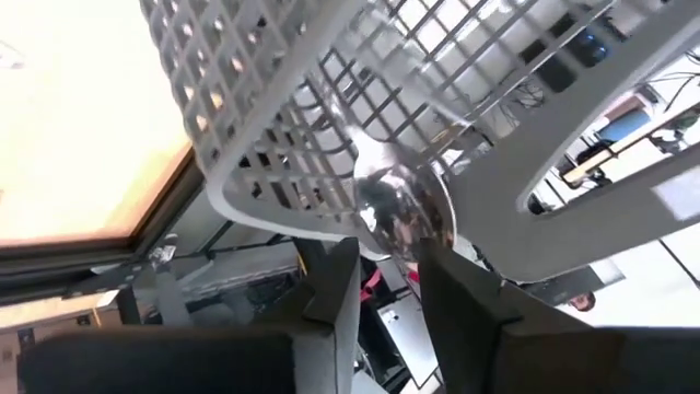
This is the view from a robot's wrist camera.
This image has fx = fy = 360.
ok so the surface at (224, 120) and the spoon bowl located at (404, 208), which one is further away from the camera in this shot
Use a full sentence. As for the surface at (224, 120) and the spoon bowl located at (404, 208), the farther away is the spoon bowl located at (404, 208).
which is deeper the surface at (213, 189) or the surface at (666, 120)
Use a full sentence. Comparing the surface at (666, 120) and the surface at (213, 189), the more distant object is the surface at (666, 120).
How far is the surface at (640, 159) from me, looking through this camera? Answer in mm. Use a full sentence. The surface at (640, 159) has a depth from the camera of 2148 millimetres.
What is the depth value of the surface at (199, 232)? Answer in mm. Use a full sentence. The surface at (199, 232) appears at a camera distance of 2229 millimetres.
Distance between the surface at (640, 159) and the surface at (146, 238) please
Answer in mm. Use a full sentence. Between the surface at (640, 159) and the surface at (146, 238), the distance is 2685 millimetres.
